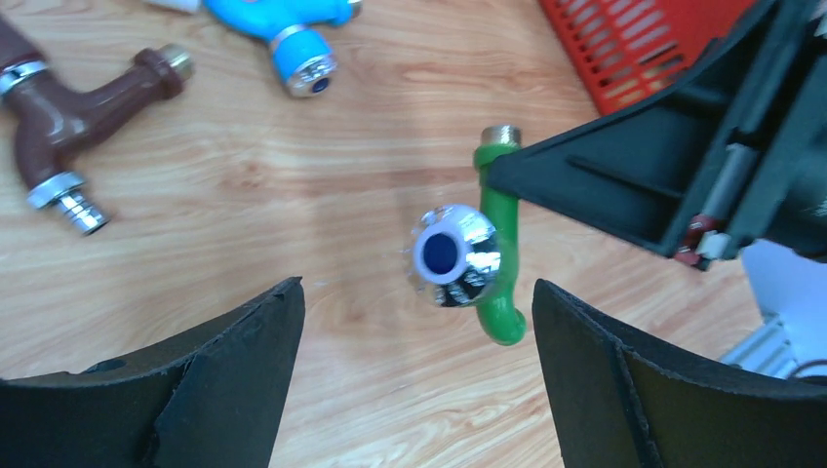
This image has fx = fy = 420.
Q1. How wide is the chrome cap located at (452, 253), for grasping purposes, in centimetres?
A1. ~3.5 cm

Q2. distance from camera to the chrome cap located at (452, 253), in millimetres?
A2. ~150 mm

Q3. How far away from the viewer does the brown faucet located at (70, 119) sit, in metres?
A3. ~0.201 m

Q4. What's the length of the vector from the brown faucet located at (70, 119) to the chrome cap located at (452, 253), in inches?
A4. ~7.8 in

